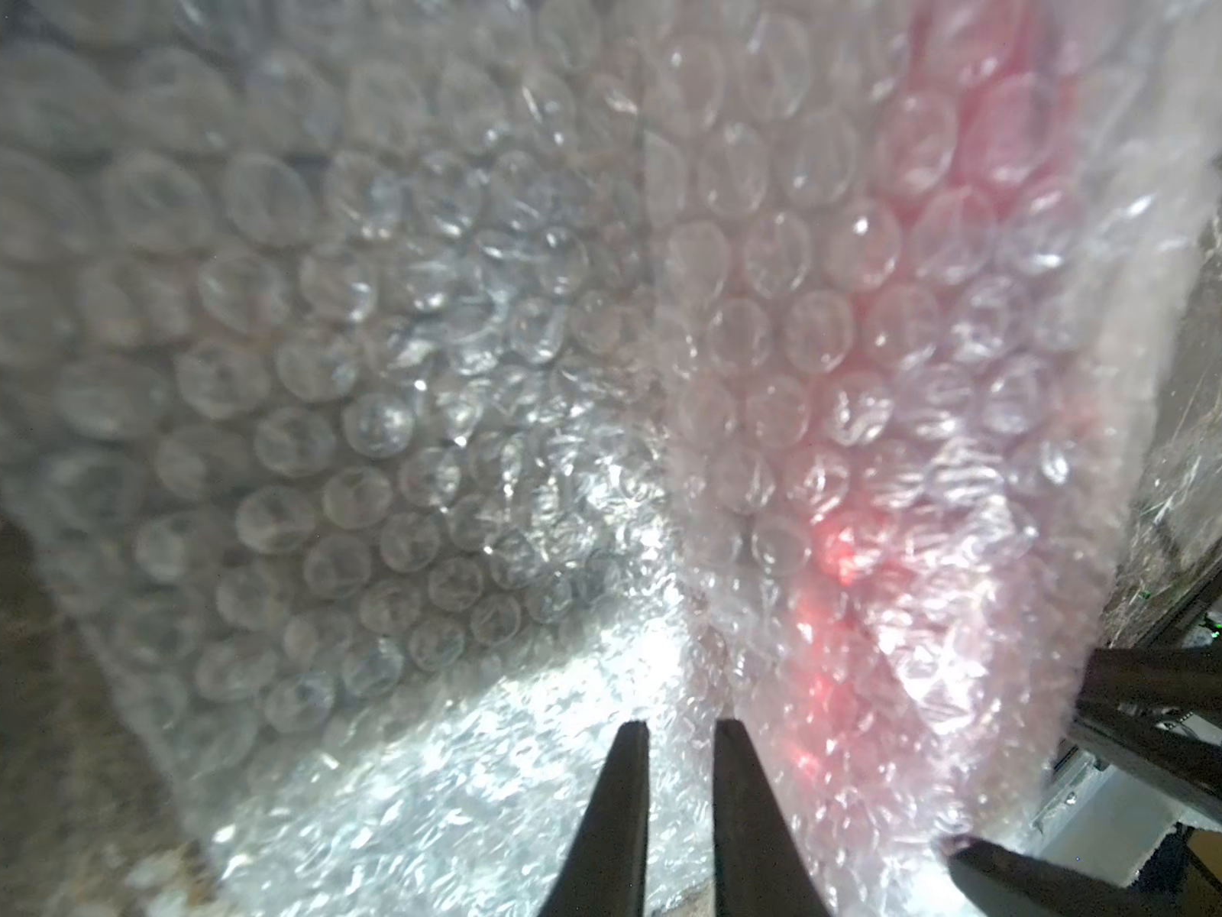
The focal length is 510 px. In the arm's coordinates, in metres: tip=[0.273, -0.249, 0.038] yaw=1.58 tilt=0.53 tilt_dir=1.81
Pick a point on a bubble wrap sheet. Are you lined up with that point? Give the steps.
Bubble wrap sheet: pixel (551, 371)
Where the gripper would land: (623, 659)
Error right in the picture ≈ -0.011 m
Error up in the picture ≈ 0.062 m
Picture right, in the arm's axes = (cos(yaw), sin(yaw)) = (cos(1.58), sin(1.58)) = (-0.009, 1.000)
Picture up, in the arm's axes = (-sin(yaw), cos(yaw)) = (-1.000, -0.009)
Move = error right · picture right + error up · picture up = -0.011 · (-0.009, 1.000) + 0.062 · (-1.000, -0.009) = (-0.062, -0.012) m
New position = tip + move = (0.273, -0.249) + (-0.062, -0.012) = (0.211, -0.261) m
Distance to move = √((-0.062)² + (-0.012)²) = 0.063 m
Lined up (within 0.02 m)? 0.063 ≥ 0.02, so no
